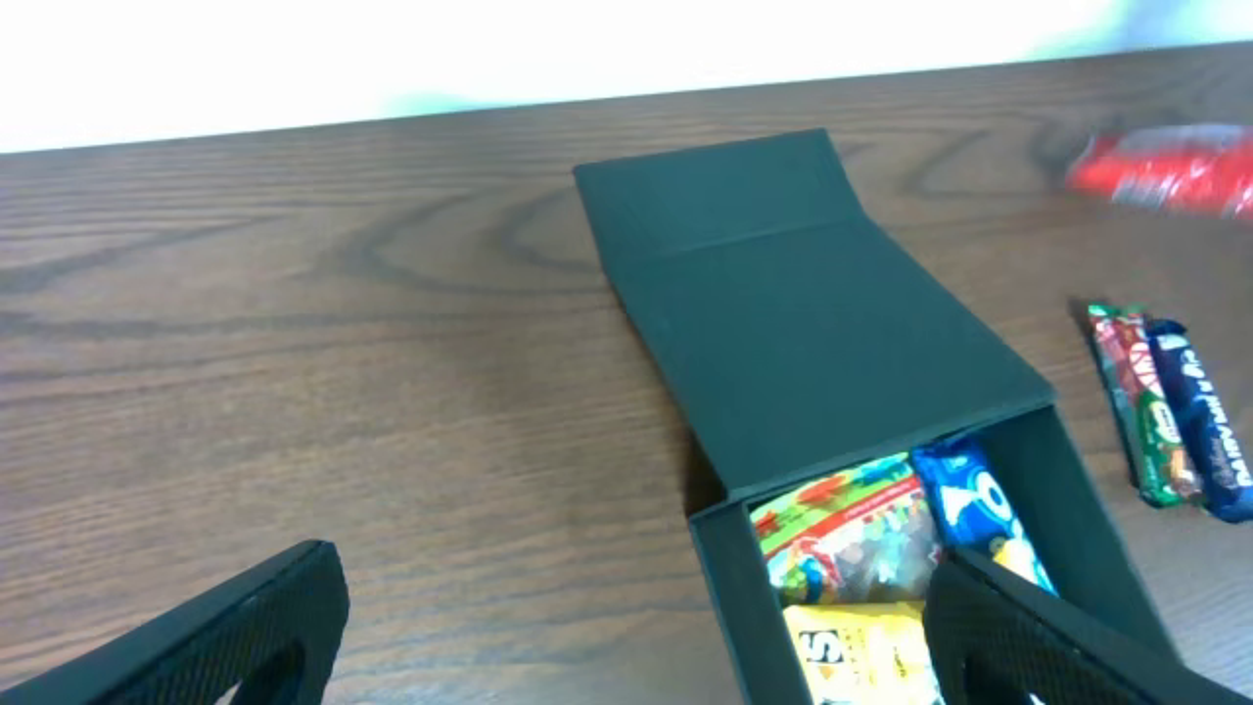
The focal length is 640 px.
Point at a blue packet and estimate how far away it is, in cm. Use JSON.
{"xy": [972, 510], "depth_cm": 35.7}
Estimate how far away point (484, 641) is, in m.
0.325
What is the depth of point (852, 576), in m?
0.341
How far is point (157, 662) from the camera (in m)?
0.060
